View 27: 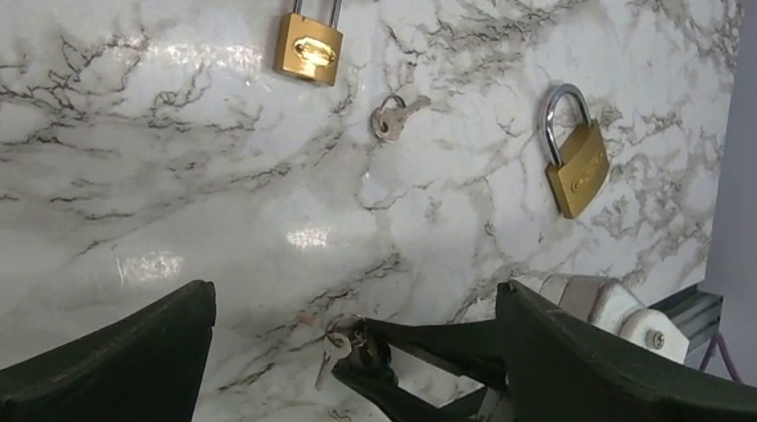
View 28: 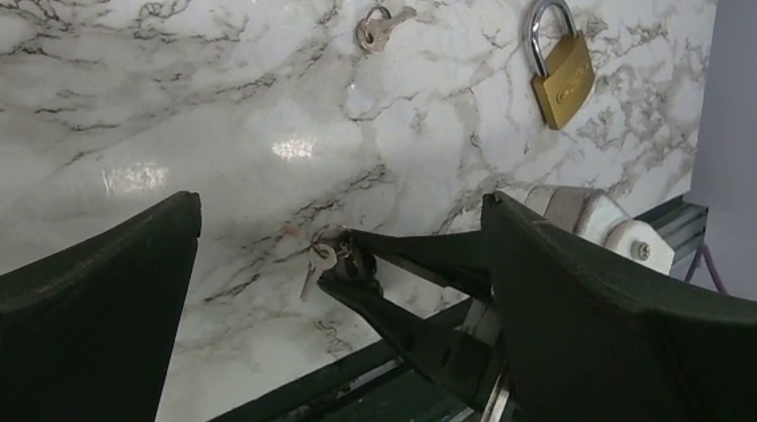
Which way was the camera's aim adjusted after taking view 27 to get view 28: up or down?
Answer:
down
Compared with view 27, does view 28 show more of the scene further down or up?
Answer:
down
